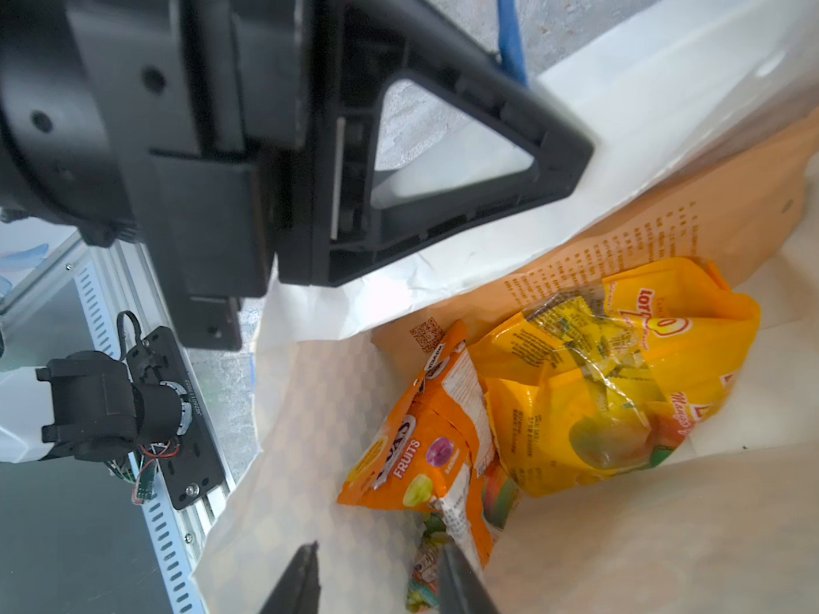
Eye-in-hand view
**Question:** Find a yellow snack packet and give the pixel.
**Answer:** column 627, row 384

